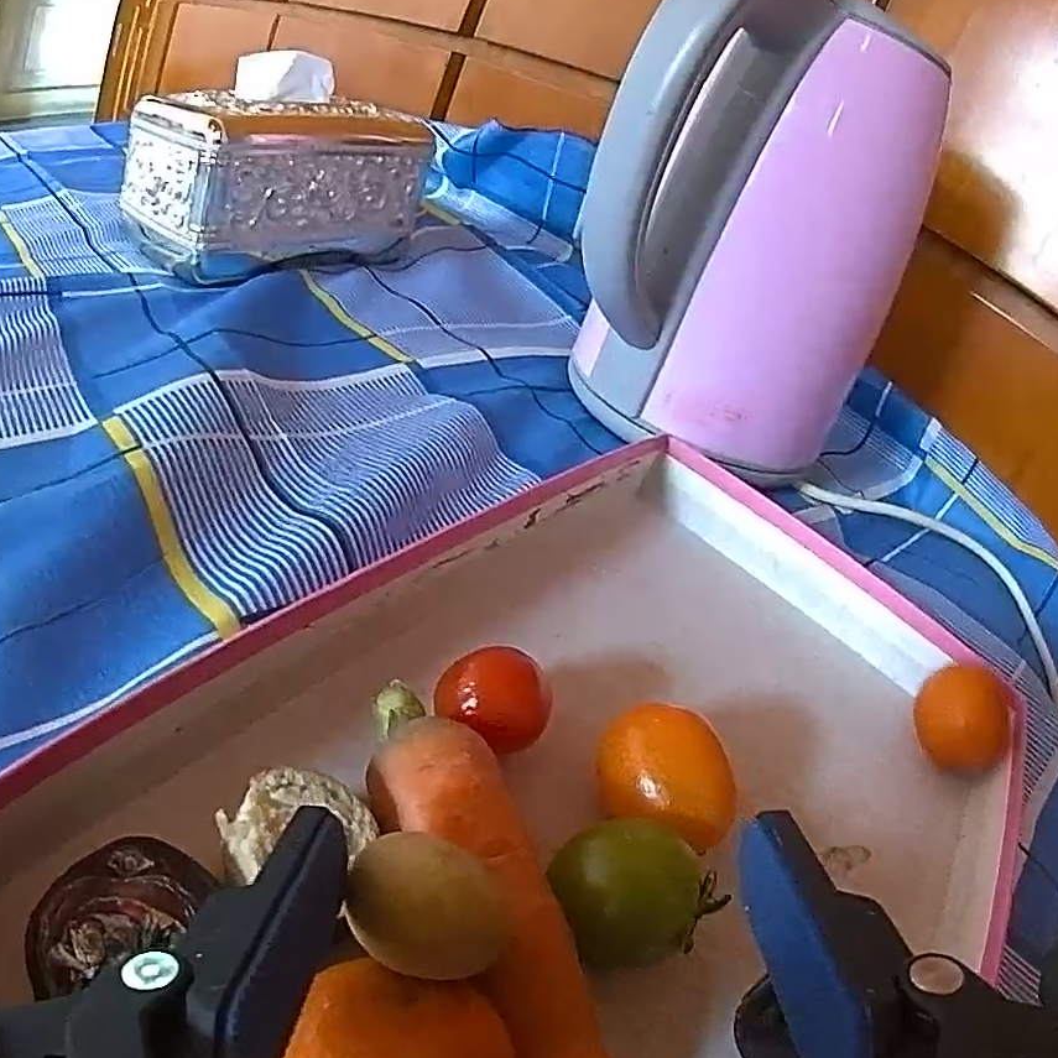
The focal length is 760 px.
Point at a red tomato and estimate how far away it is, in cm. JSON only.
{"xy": [495, 698], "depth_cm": 17.7}
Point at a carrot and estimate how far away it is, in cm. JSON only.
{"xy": [540, 947], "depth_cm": 13.1}
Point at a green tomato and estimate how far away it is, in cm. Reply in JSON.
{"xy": [629, 891], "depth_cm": 14.7}
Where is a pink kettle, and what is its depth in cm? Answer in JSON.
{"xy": [751, 214], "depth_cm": 27.8}
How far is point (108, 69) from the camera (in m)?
1.725
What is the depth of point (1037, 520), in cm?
43.4
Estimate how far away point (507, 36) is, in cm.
55.7
